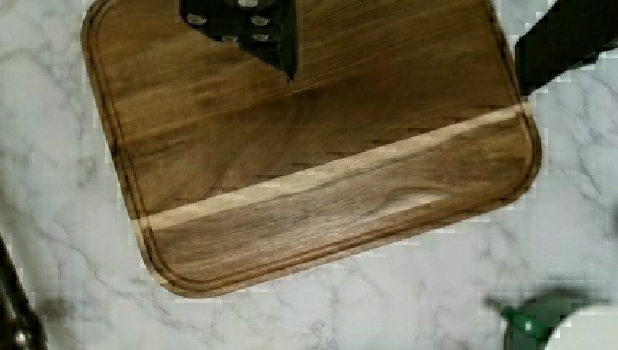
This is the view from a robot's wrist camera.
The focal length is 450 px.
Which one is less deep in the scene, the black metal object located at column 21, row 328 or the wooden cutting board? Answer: black metal object
